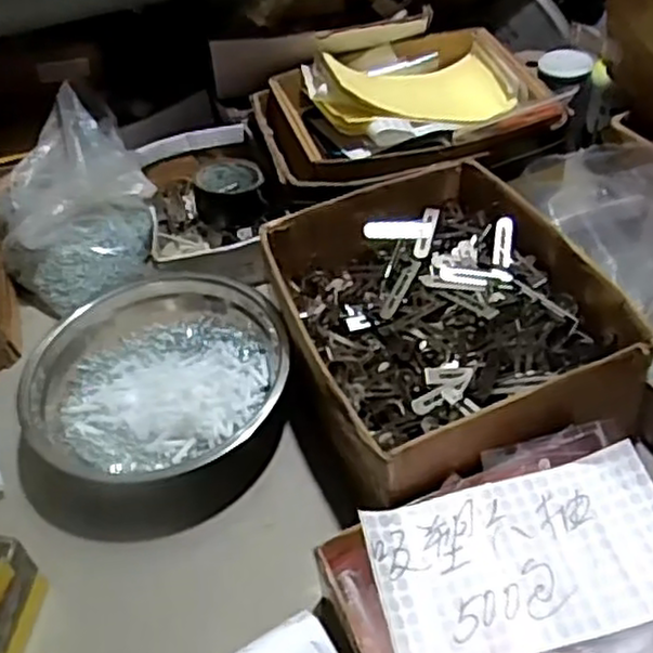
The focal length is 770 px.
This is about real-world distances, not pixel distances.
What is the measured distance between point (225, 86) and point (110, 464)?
19.61 inches

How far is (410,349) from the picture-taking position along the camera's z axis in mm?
738

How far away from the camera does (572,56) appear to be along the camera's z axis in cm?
90.5

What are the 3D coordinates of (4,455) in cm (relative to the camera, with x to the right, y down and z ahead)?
(-31.2, 12.5, 75.6)

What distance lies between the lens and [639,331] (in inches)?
25.16

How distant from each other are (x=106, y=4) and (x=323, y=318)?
1.490 feet

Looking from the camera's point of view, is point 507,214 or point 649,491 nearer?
point 649,491

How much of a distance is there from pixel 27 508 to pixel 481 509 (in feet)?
1.372

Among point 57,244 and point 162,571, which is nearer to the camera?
point 162,571

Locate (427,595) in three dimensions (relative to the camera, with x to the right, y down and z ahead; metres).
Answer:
(0.071, 0.189, 0.554)

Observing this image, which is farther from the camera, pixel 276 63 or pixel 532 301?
pixel 276 63

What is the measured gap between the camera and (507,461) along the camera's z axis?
0.605m

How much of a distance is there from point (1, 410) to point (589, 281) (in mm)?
587

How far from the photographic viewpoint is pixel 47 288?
87.0 cm

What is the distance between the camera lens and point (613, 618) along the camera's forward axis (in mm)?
533

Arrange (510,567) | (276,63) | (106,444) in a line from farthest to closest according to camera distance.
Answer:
(276,63) > (106,444) > (510,567)

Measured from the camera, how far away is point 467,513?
1.908ft

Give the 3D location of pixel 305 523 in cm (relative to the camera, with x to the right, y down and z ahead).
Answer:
(-1.8, 16.9, 67.1)

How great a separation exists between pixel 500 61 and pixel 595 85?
4.58 inches

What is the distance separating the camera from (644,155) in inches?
29.53

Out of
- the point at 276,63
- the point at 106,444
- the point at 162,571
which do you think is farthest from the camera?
the point at 276,63

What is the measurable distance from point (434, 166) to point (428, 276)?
0.458 feet

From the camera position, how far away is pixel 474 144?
82.8 centimetres
